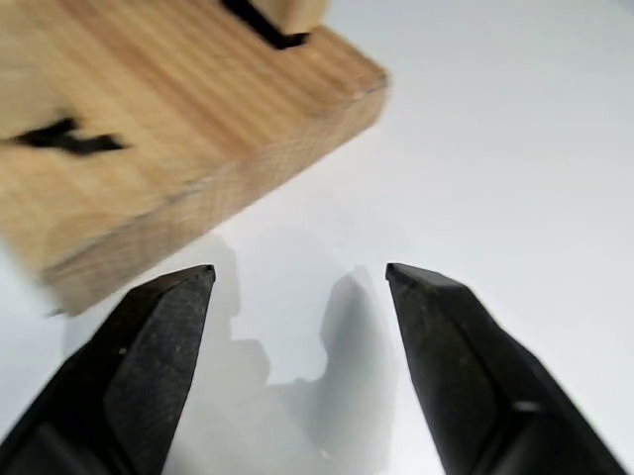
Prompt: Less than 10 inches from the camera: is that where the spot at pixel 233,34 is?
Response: yes

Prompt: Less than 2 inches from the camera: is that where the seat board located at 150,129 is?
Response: no

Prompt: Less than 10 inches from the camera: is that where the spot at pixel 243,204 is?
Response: yes

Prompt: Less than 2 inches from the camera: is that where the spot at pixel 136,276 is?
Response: no

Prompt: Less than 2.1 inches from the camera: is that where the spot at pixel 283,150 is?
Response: no

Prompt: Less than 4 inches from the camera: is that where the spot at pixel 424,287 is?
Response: yes

